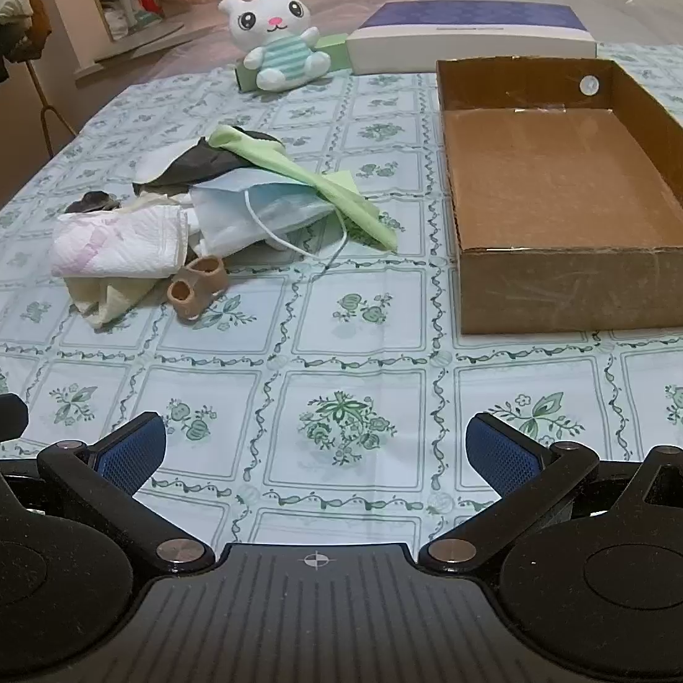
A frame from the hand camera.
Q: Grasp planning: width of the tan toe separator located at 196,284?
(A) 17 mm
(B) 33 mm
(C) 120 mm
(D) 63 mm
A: (B)
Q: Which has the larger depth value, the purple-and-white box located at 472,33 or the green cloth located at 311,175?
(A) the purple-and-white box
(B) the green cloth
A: (A)
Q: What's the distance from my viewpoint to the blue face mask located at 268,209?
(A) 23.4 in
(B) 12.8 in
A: (B)
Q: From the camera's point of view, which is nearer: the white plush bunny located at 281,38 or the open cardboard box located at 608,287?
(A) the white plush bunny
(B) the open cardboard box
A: (B)
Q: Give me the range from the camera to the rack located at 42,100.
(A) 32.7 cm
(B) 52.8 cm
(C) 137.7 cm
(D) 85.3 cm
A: (C)
